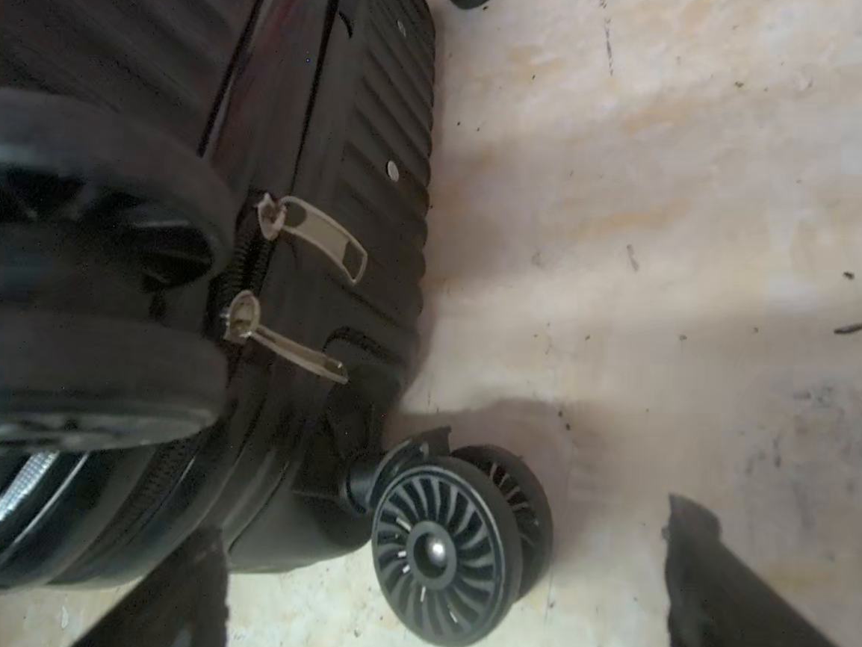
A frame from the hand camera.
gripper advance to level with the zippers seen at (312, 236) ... 106 millimeters
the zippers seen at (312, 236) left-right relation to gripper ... Left
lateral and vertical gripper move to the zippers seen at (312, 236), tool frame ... Left: 45 millimeters, up: 21 millimeters
